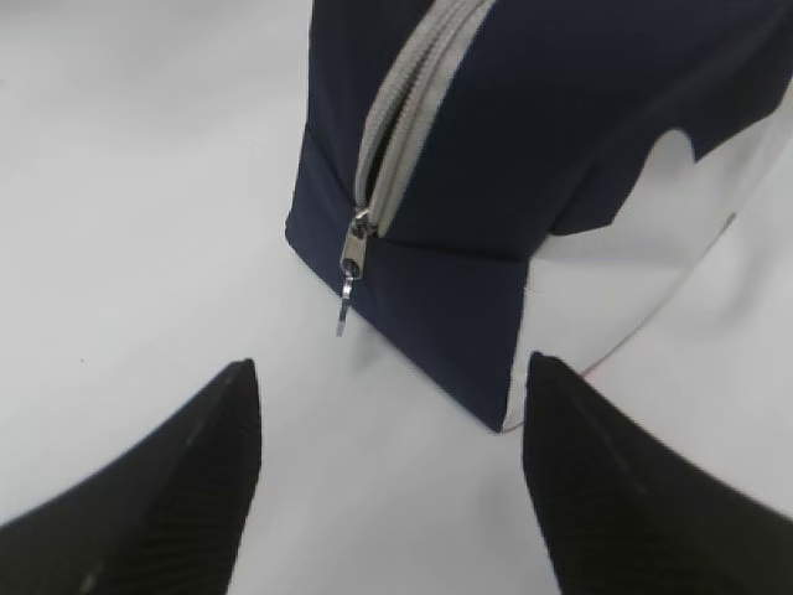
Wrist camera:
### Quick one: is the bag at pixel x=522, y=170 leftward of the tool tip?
No.

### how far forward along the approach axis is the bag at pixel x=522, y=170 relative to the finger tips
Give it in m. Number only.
0.056

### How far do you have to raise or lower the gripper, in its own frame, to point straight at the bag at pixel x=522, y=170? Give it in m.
up by 0.032

